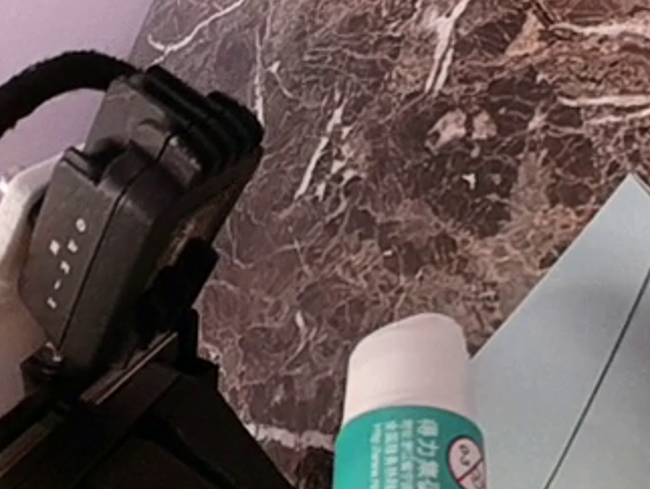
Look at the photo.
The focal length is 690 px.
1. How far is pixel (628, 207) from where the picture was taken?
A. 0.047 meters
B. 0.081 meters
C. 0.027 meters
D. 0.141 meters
D. 0.141 meters
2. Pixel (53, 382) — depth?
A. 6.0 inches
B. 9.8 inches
A. 6.0 inches
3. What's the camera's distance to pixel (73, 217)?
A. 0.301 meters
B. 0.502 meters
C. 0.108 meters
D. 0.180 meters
C. 0.108 meters
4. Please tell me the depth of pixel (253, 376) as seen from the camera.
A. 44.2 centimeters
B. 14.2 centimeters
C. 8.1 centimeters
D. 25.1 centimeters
D. 25.1 centimeters
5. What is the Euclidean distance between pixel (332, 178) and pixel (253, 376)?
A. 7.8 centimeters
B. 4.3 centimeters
A. 7.8 centimeters
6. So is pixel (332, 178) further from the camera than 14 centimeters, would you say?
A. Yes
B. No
A. Yes
